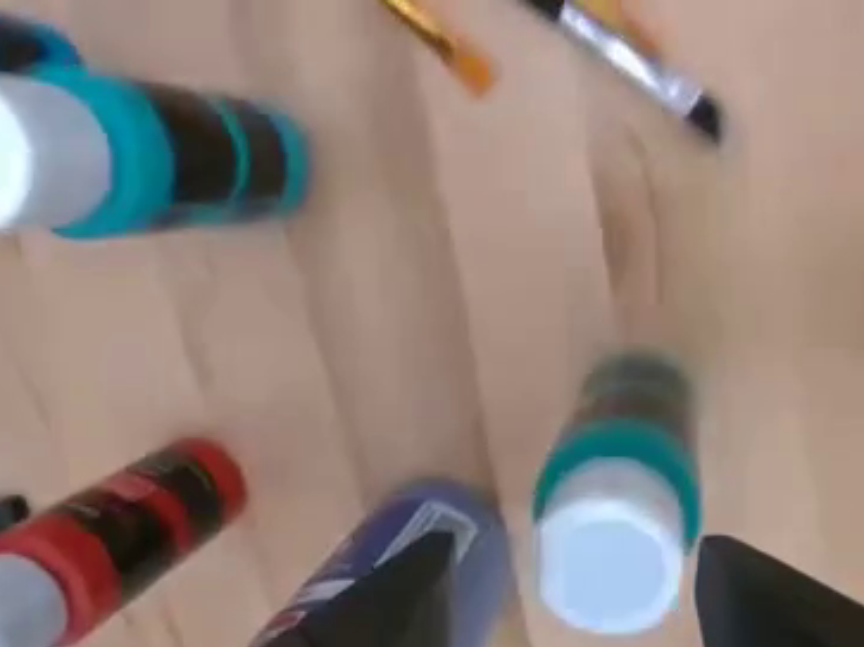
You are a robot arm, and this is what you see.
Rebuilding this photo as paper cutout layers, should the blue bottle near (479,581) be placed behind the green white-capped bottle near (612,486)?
Yes.
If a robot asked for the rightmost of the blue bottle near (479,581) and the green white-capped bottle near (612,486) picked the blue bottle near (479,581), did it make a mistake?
Yes.
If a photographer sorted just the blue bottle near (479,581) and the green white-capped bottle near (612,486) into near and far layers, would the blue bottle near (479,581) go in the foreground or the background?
The background.
